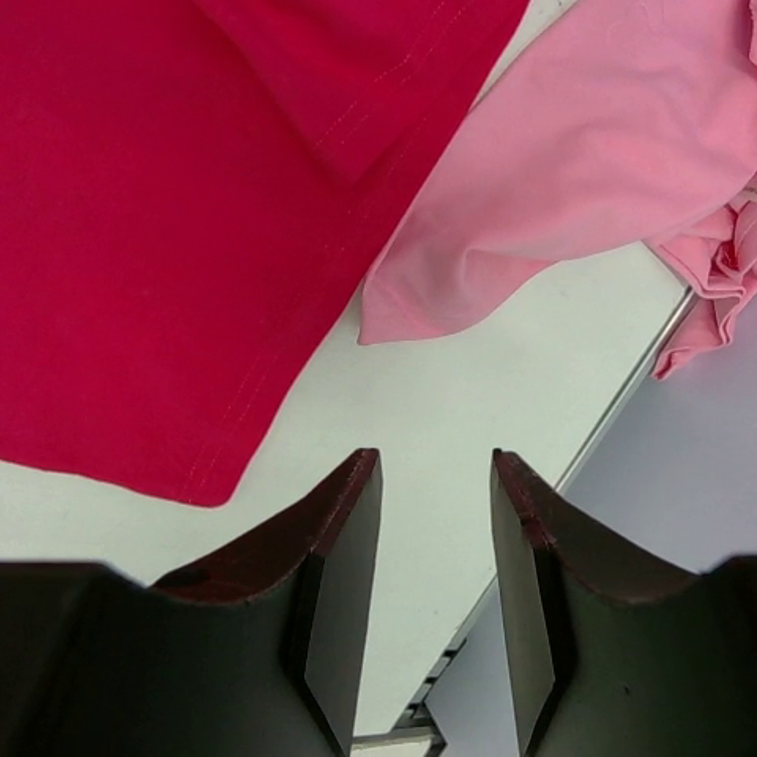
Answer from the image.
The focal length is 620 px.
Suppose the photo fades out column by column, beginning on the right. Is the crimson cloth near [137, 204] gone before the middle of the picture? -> No.
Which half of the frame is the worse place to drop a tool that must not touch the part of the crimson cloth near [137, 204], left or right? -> Left.
